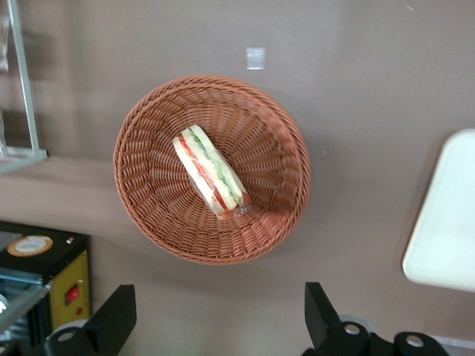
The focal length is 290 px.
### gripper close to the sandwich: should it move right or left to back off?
right

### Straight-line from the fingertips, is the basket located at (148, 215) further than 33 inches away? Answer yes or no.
No

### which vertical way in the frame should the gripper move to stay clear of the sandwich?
down

